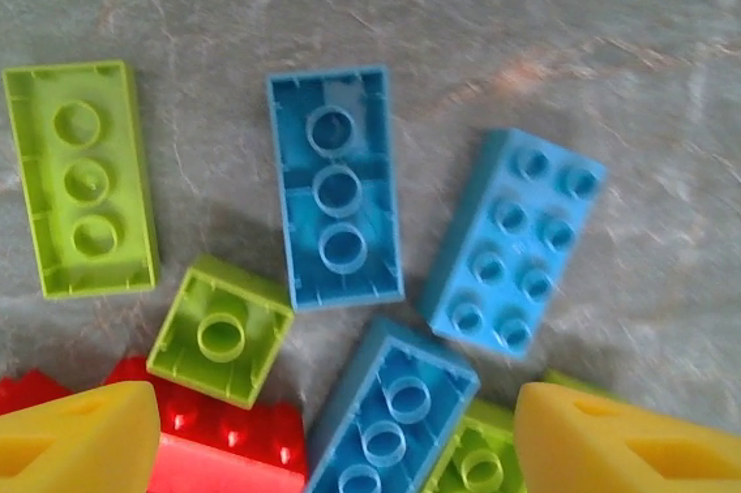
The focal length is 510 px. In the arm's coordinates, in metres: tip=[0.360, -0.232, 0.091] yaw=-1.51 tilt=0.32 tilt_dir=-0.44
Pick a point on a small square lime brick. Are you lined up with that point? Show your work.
Small square lime brick: pixel (222, 331)
Spot straight below the gripper: (308, 312)
Offset right in the picture ≈ -0.025 m
Offset up in the picture ≈ -0.008 m
Picture right, in the arm's axes = (cos(yaw), sin(yaw)) = (cos(-1.51), sin(-1.51)) = (0.061, -0.998)
Picture up, in the arm's axes = (-sin(yaw), cos(yaw)) = (0.998, 0.061)
Move = offset right × picture right + offset up × picture up = -0.025 × (0.061, -0.998) + (-0.008) × (0.998, 0.061) = (-0.010, 0.024) m
Target = tip + move = (0.360, -0.232) + (-0.010, 0.024) = (0.350, -0.208) m
Distance to move = √((-0.010)² + 0.024²) = 0.026 m
Lined up (within 0.02 m)? 0.026 ≥ 0.02, so no
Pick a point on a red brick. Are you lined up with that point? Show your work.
Red brick: pixel (225, 458)
Spot straight below the gripper: (308, 312)
Offset right in the picture ≈ -0.024 m
Offset up in the picture ≈ -0.039 m
Picture right, in the arm's axes = (cos(yaw), sin(yaw)) = (cos(-1.51), sin(-1.51)) = (0.061, -0.998)
Picture up, in the arm's axes = (-sin(yaw), cos(yaw)) = (0.998, 0.061)
Move = offset right × picture right + offset up × picture up = -0.024 × (0.061, -0.998) + (-0.039) × (0.998, 0.061) = (-0.040, 0.022) m
Target = tip + move = (0.360, -0.232) + (-0.040, 0.022) = (0.320, -0.210) m
Distance to move = √((-0.040)² + 0.022²) = 0.046 m
Lined up (within 0.02 m)? 0.046 ≥ 0.02, so no
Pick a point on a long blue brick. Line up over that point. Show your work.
Long blue brick: pixel (333, 188)
Spot straight below the gripper: (308, 312)
Offset right in the picture ≈ 0.008 m
Offset up in the picture ≈ 0.034 m
Picture right, in the arm's axes = (cos(yaw), sin(yaw)) = (cos(-1.51), sin(-1.51)) = (0.061, -0.998)
Picture up, in the arm's axes = (-sin(yaw), cos(yaw)) = (0.998, 0.061)
Move = offset right × picture right + offset up × picture up = 0.008 × (0.061, -0.998) + 0.034 × (0.998, 0.061) = (0.034, -0.006) m
Target = tip + move = (0.360, -0.232) + (0.034, -0.006) = (0.394, -0.238) m
Distance to move = √(0.034² + (-0.006)²) = 0.035 m
Lined up before moving (within 0.02 m)? 0.035 ≥ 0.02, so no
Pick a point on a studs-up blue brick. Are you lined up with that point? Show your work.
Studs-up blue brick: pixel (515, 240)
Spot straight below the gripper: (308, 312)
Offset right in the picture ≈ 0.062 m
Offset up in the picture ≈ 0.016 m
Picture right, in the arm's axes = (cos(yaw), sin(yaw)) = (cos(-1.51), sin(-1.51)) = (0.061, -0.998)
Picture up, in the arm's axes = (-sin(yaw), cos(yaw)) = (0.998, 0.061)
Move = offset right × picture right + offset up × picture up = 0.062 × (0.061, -0.998) + 0.016 × (0.998, 0.061) = (0.020, -0.061) m
Target = tip + move = (0.360, -0.232) + (0.020, -0.061) = (0.380, -0.293) m
Distance to move = √(0.020² + (-0.061)²) = 0.064 m
Lined up (within 0.02 m)? 0.064 ≥ 0.02, so no
